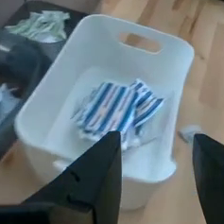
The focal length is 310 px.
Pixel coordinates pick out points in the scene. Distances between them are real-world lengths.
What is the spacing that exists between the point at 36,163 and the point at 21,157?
0.189 ft

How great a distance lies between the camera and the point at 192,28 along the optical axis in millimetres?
522

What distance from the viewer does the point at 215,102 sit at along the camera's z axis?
416 mm

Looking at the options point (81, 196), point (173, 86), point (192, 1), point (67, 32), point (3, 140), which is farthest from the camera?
point (192, 1)

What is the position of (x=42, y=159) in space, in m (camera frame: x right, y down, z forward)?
(-0.057, 0.039, 0.263)

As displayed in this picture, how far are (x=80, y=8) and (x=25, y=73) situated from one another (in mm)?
198

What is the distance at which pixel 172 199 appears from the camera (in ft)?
1.050

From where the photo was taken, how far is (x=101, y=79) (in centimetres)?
40.6

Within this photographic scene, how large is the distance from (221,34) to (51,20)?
0.961 ft

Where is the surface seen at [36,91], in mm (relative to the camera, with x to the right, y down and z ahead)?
(-67, -19, 276)

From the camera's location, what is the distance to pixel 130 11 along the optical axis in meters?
0.526

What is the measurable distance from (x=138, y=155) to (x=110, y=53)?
14.1 centimetres

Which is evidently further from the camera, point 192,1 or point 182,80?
point 192,1

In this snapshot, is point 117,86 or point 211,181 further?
point 117,86

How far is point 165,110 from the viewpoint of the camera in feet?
1.218

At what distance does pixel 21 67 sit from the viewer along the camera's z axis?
34.4cm

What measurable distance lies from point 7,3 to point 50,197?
0.457m

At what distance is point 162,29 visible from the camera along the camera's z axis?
0.507 meters

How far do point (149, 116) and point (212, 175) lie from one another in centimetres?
27.0

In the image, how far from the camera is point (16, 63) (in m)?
0.342

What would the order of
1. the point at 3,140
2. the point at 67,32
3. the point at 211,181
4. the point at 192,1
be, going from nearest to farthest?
the point at 211,181 → the point at 3,140 → the point at 67,32 → the point at 192,1

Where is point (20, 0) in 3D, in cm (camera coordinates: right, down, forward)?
(-14.4, -17.7, 48.3)

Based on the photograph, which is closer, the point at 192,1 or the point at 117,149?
the point at 117,149
